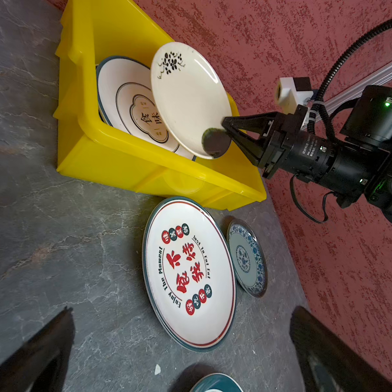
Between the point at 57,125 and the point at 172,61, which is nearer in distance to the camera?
the point at 57,125

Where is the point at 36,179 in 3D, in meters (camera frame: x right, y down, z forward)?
(-0.163, -0.016, 0.215)

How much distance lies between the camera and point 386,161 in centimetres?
28.7

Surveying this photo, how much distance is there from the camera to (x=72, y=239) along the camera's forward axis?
0.221m

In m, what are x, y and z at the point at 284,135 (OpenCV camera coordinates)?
(0.112, -0.073, 0.292)

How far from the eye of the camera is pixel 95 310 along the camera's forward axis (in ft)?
0.702

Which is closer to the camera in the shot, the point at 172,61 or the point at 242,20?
the point at 172,61

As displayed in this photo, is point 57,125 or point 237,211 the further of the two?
point 237,211

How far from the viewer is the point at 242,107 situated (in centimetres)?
69.0

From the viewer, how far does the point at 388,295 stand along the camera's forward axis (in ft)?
2.129

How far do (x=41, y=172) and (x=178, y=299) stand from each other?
0.219 metres

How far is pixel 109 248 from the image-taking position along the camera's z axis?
250mm

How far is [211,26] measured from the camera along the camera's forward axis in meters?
0.443

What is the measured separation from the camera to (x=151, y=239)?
284 millimetres

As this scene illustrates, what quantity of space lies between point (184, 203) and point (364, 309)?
66.6 centimetres

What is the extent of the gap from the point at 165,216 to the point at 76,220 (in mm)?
125

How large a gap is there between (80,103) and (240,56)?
0.466 meters
